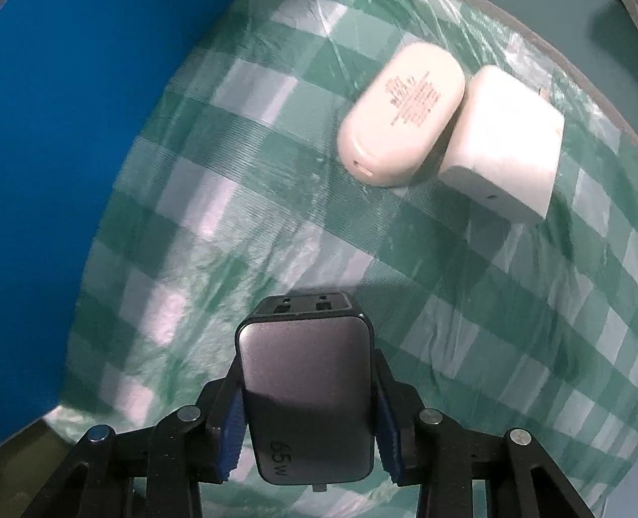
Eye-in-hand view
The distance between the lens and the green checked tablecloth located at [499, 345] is 13.9 cm.
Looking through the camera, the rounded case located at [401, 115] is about 10.9 cm away.
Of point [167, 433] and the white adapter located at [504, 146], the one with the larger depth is the white adapter located at [504, 146].
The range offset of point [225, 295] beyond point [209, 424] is 7.2 cm.
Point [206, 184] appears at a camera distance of 13.8 cm.
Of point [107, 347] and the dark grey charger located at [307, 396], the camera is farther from point [107, 347].
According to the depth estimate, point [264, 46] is 13.4 cm from the camera.
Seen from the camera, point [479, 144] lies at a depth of 10.8 cm.
